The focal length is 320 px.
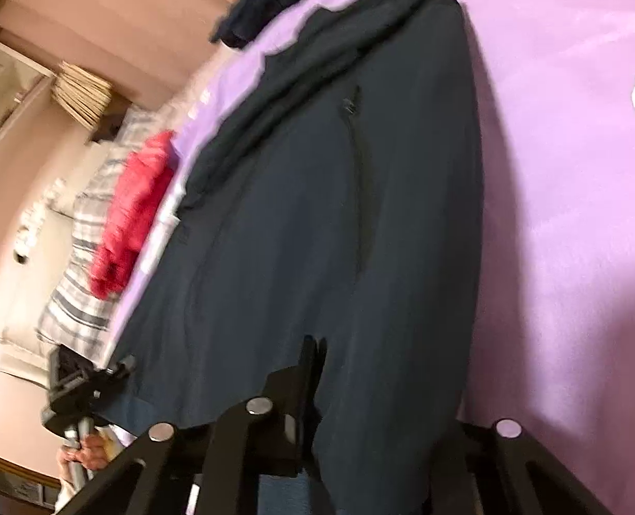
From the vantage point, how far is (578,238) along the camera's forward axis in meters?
0.084

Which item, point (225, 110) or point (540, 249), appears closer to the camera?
point (540, 249)

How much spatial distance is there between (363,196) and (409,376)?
4.48 inches

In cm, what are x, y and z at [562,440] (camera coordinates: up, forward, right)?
(-5.6, 6.2, 7.3)

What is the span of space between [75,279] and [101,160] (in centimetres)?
70.9

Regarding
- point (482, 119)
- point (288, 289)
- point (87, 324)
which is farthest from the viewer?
point (87, 324)

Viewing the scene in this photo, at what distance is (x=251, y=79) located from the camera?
680 mm

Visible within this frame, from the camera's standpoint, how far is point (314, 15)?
1.454 feet

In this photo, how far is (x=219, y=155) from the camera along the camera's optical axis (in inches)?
16.45

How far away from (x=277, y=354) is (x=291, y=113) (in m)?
0.255

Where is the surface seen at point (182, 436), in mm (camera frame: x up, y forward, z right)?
(-47, 70, -37)

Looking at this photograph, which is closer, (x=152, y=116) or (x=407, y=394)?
(x=407, y=394)

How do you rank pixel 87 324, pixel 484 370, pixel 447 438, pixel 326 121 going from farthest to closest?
pixel 87 324
pixel 326 121
pixel 484 370
pixel 447 438

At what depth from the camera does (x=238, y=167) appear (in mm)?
394

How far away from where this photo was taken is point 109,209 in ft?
2.924

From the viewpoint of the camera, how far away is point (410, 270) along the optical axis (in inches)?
3.75

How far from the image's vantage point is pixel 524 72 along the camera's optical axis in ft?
0.407

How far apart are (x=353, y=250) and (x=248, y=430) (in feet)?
0.349

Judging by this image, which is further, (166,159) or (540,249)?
(166,159)

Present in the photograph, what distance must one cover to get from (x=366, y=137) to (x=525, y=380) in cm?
16.6

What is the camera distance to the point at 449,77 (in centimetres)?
13.5

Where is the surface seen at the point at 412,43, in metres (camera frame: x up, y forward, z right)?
(0.166, 0.197, 0.071)

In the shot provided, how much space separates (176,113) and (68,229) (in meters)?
0.749
